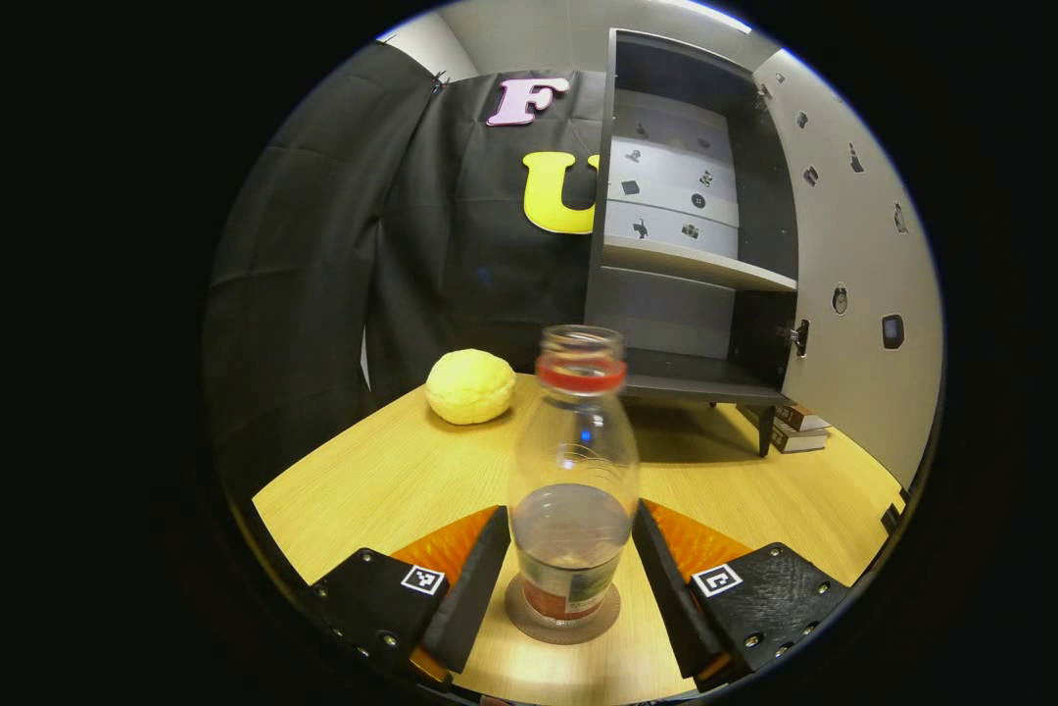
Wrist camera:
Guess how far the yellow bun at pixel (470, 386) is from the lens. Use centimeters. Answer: 47.2 cm.
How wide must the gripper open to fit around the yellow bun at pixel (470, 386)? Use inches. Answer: 5.9 in.
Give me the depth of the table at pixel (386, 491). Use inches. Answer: 11.4 in.
